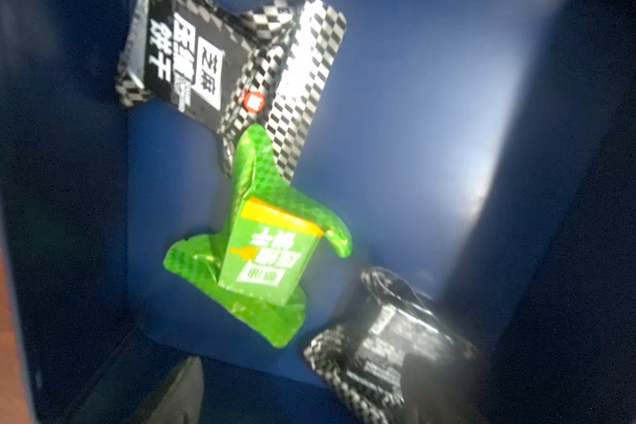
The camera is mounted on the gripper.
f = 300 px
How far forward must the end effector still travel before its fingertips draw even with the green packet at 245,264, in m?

about 0.035 metres

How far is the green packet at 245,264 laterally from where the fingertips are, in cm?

left by 2.4 centimetres

